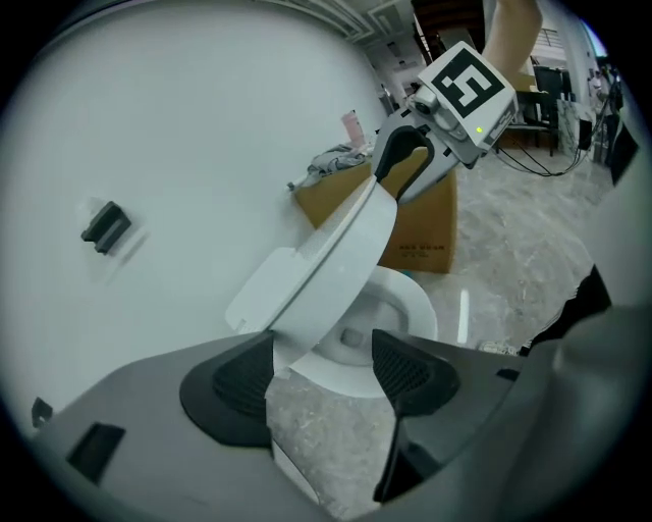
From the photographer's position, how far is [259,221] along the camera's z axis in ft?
2.51

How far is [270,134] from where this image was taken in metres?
0.74

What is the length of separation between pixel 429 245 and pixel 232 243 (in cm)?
96.3

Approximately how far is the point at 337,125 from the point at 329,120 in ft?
0.40

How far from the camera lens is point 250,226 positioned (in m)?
0.73

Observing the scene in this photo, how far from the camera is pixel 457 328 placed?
533 millimetres

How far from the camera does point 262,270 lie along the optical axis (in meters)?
0.66

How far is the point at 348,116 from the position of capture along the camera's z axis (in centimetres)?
72.9

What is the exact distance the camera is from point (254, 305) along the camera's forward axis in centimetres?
51.0

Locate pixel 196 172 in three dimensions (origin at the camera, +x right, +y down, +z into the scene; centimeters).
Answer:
(-56.7, -37.6, 50.6)

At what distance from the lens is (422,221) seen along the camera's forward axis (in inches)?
24.17

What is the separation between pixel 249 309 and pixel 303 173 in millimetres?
880

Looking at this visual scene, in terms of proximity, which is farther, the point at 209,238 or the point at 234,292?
the point at 234,292

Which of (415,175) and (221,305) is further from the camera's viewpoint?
(221,305)

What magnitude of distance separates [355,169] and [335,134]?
94.9 centimetres

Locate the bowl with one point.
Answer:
(402, 305)

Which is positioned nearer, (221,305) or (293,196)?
(221,305)

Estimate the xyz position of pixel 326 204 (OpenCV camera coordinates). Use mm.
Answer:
(8, -300, 828)
